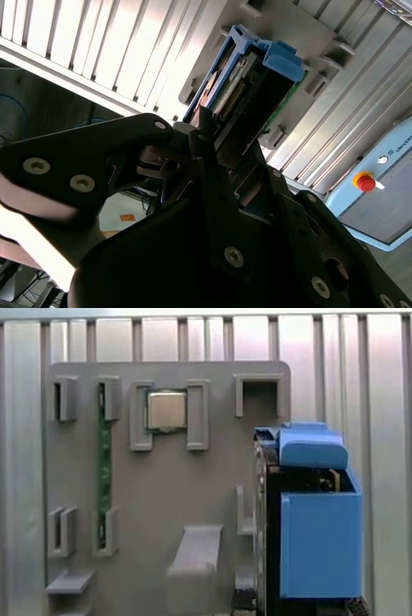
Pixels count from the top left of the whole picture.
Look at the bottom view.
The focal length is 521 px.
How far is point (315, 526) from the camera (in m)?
0.123
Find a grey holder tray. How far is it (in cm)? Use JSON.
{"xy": [162, 502], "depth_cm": 44.1}
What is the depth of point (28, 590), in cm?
44.0
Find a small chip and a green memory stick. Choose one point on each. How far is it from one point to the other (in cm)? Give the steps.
Small chip: at (167, 412), depth ≈ 43.3 cm
Green memory stick: at (102, 449), depth ≈ 42.3 cm
Gap in the image plane ≈ 5.9 cm
Depth gap = 43.3 - 42.3 = 1.0 cm
Distance = √(gap in the image plane² + depth gap²) = √(5.9² + 1.0²) = 6.0 cm
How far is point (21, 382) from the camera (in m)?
0.443
